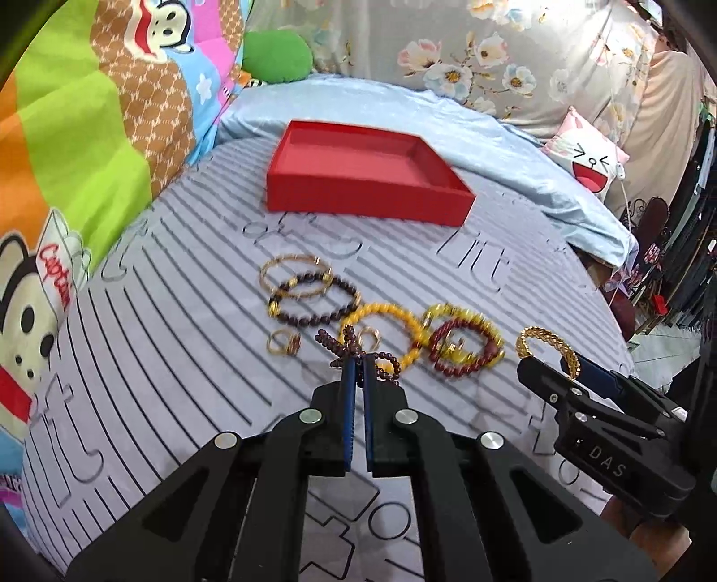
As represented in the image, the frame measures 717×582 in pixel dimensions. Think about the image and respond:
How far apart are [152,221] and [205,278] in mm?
129

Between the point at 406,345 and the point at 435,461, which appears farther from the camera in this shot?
the point at 406,345

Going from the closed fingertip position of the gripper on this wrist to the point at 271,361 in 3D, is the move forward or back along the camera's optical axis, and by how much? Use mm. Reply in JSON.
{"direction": "forward", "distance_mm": 47}

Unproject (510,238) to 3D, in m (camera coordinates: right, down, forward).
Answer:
(0.218, -0.076, 0.348)

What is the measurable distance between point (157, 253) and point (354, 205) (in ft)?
0.704

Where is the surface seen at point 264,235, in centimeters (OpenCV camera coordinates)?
(-9.3, -5.6, 26.0)

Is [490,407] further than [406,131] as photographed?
No

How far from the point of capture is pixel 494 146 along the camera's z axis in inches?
25.09

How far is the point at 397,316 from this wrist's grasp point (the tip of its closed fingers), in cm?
9.7

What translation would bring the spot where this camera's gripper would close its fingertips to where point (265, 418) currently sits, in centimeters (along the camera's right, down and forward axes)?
(-5.8, 4.4, 2.0)

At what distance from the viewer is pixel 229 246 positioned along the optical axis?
0.241 metres

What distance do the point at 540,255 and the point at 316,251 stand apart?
0.313 metres

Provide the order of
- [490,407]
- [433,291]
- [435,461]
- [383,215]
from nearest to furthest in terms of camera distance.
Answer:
[435,461], [490,407], [433,291], [383,215]

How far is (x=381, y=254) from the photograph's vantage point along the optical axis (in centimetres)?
26.9

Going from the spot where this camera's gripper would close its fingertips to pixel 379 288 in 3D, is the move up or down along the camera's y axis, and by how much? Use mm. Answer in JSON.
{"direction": "up", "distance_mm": 37}

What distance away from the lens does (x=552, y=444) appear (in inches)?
6.20

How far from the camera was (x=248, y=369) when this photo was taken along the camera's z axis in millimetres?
170

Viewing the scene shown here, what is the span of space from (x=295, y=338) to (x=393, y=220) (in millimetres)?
187

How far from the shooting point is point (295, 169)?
365 millimetres

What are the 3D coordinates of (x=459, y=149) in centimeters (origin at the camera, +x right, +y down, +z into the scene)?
(21.4, -30.3, 50.5)

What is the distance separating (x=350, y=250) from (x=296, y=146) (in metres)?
0.288

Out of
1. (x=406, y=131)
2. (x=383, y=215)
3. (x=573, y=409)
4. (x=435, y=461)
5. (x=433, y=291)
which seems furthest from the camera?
(x=406, y=131)

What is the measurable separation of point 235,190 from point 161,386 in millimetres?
252

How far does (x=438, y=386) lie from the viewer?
18.7cm

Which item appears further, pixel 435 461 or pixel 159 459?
pixel 159 459

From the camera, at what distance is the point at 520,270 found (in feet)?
0.978

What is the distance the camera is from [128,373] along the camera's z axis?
0.463ft
